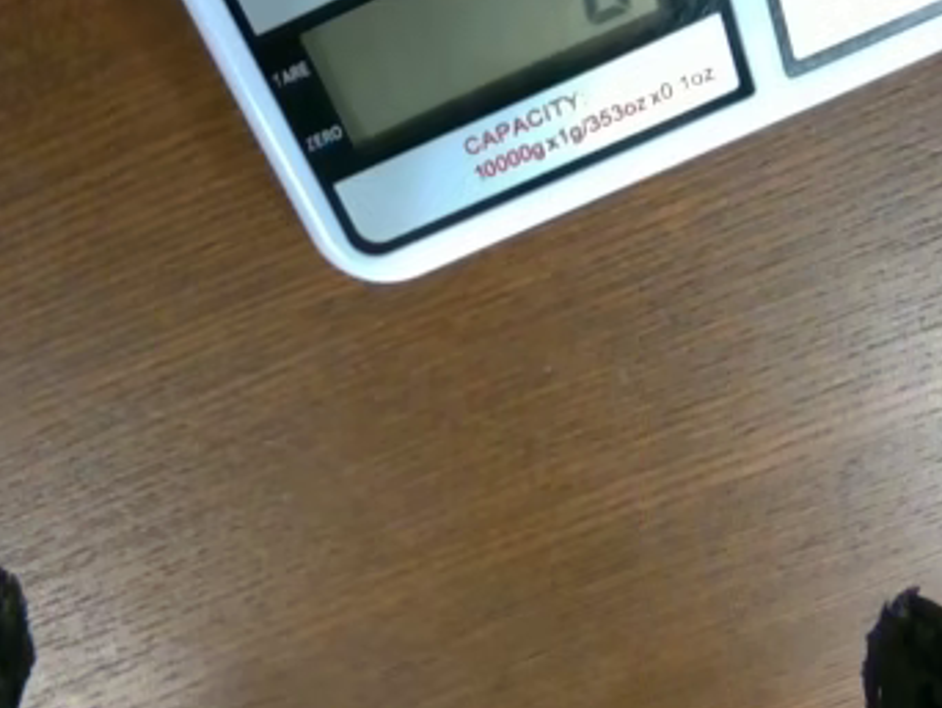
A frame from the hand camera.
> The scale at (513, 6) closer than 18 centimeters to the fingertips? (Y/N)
Y
